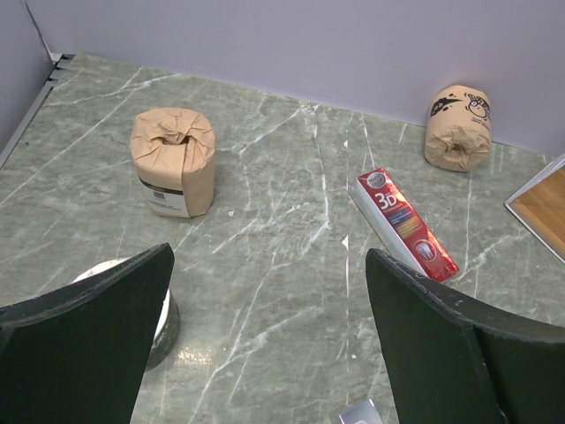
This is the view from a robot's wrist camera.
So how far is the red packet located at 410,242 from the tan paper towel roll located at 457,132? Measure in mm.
roughly 210 mm

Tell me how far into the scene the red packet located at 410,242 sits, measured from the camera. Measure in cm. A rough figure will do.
roughly 50 cm

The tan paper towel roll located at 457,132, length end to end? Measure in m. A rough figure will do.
roughly 0.15 m

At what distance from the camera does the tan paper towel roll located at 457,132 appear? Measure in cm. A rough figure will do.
roughly 56 cm

